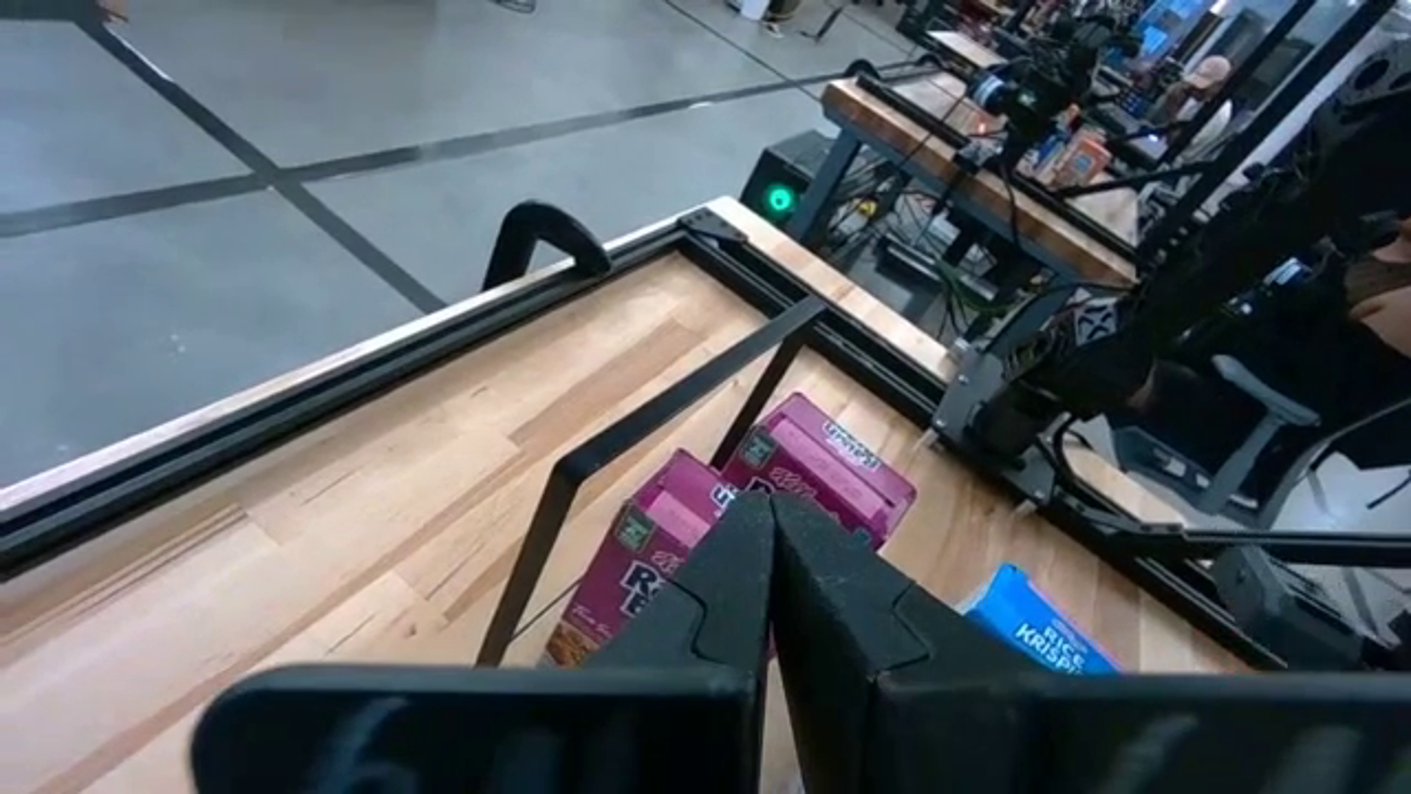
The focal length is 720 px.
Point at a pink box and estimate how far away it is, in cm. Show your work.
Location: (801, 455)
Opposite edges: (752, 429), (890, 532)
Apparent span = √((890 − 752)² + (532 − 429)²) = 172 px
Real span ≈ 7.2 cm
Depth = focal length × real span ÷ apparent span = 720 × 7.2 ÷ 172 = 30.1 cm
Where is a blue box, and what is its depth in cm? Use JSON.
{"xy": [1010, 607], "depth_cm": 29.2}
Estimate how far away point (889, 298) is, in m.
2.541
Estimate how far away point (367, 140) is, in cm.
233.3
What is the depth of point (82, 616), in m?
0.304
